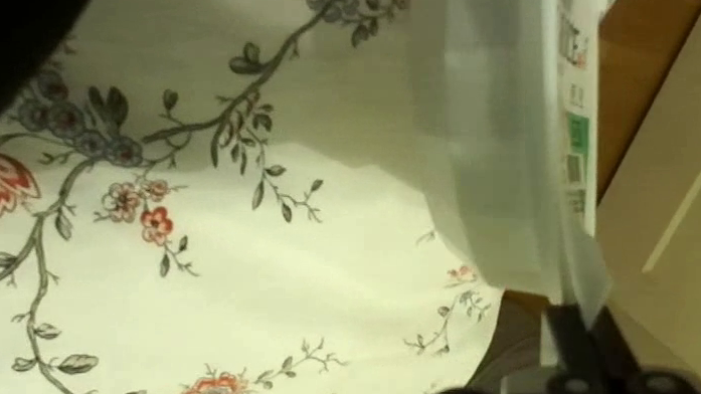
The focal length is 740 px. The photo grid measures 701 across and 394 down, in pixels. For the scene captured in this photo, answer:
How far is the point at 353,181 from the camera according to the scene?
23.4 centimetres

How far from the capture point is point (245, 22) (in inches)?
7.68

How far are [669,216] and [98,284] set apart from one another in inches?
59.80

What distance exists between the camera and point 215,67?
0.20 meters

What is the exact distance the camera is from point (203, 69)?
19.7cm

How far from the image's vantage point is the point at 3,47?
0.13 m

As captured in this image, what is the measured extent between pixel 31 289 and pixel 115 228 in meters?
0.03

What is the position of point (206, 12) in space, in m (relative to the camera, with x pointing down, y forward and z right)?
(-0.044, 0.190, -0.034)

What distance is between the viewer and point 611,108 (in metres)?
1.52

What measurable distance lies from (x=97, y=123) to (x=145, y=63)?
1.9cm

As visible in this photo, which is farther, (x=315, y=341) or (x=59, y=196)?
(x=315, y=341)

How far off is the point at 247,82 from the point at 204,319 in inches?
2.98

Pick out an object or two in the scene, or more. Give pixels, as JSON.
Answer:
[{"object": "bowl", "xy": [495, 118]}]

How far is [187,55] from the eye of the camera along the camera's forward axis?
19.4cm

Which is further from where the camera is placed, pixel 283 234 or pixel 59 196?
pixel 283 234

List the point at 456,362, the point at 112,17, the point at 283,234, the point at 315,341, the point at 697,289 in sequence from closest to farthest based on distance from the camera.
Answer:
the point at 112,17, the point at 283,234, the point at 315,341, the point at 456,362, the point at 697,289

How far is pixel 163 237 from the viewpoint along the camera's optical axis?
8.41 inches

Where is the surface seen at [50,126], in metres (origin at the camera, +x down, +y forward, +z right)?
(-0.016, 0.188, -0.070)
